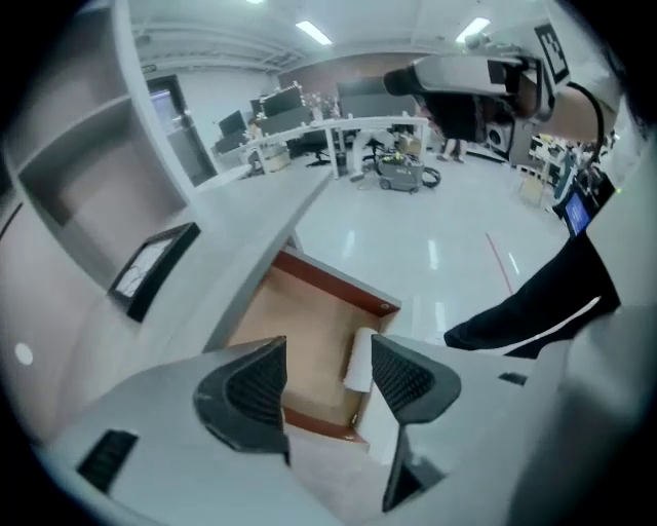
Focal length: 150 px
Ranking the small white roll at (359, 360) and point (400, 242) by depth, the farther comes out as point (400, 242).
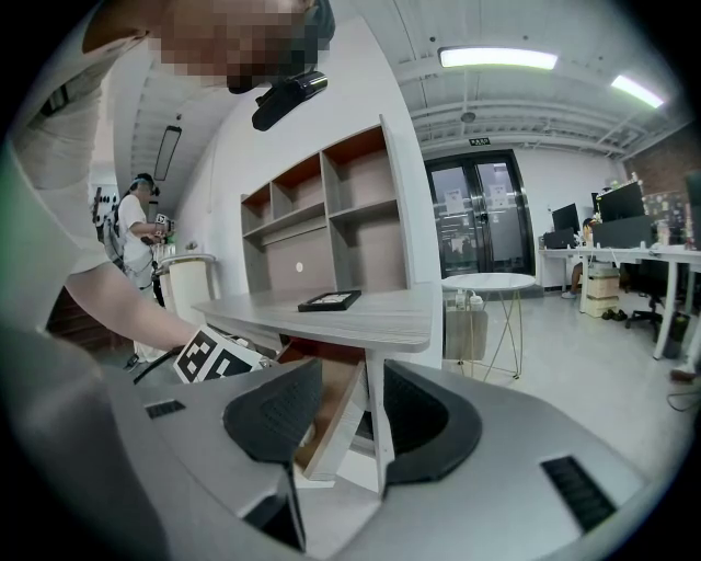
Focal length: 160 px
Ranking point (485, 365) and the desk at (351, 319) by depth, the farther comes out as point (485, 365).
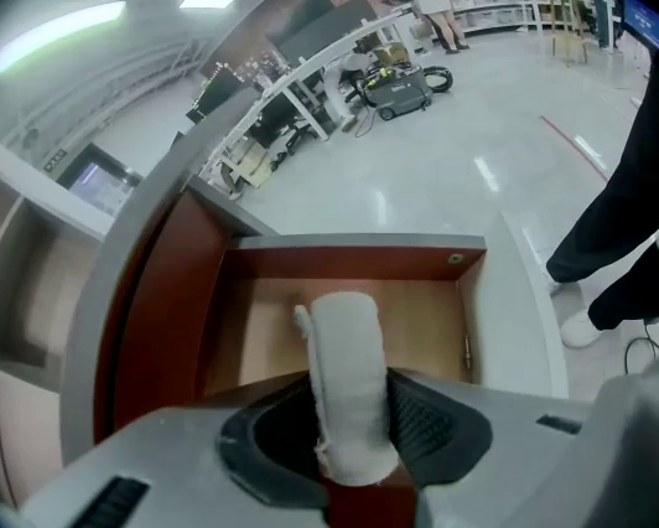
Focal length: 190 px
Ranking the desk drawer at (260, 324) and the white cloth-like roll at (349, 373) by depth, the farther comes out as the desk drawer.
